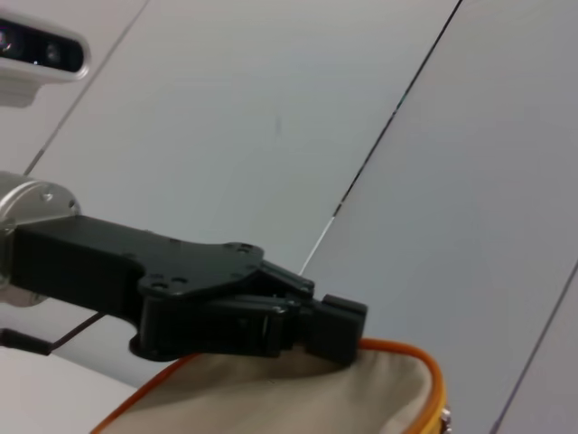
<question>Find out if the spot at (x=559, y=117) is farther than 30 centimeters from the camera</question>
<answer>Yes</answer>
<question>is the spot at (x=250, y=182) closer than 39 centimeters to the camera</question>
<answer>No</answer>
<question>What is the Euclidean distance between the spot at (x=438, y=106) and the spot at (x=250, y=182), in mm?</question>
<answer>roughly 315 millimeters</answer>
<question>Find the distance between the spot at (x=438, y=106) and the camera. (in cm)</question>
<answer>Roughly 85.4 centimeters.</answer>
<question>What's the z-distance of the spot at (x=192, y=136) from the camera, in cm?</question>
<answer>Around 79.1 centimeters.</answer>
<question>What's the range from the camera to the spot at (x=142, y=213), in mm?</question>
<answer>It's about 780 millimeters away.</answer>
